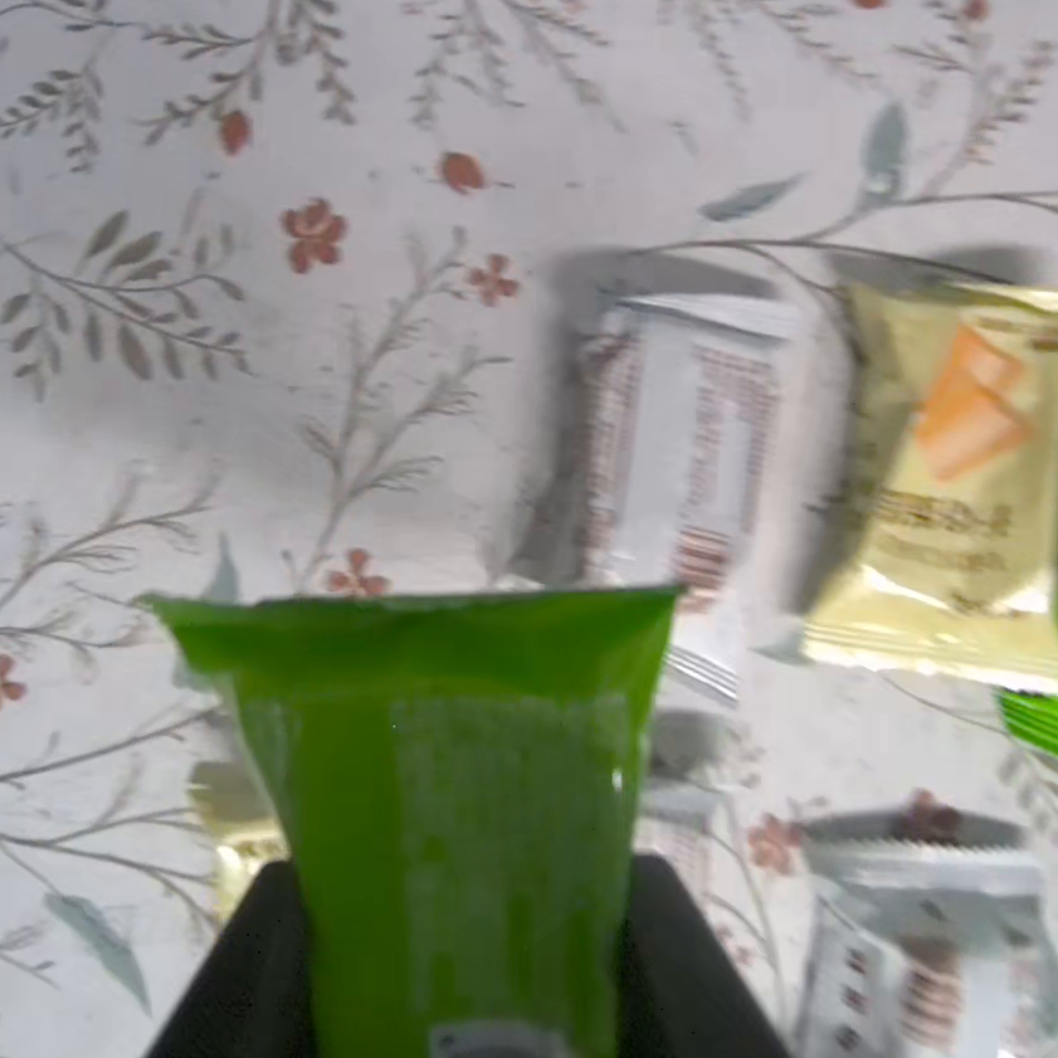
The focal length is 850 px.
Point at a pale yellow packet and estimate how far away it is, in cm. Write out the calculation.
Pixel: (936, 596)
Opposite edges: (935, 673), (976, 284)
Span in the image = √((976 − 935)² + (673 − 284)²) = 391 px
Real span ≈ 8.3 cm
Distance from the camera = focal length × real span ÷ span in the image = 850 × 8.3 ÷ 391 = 18.0 cm
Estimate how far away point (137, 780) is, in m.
0.199
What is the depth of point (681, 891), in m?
0.086
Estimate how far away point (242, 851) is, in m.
0.179
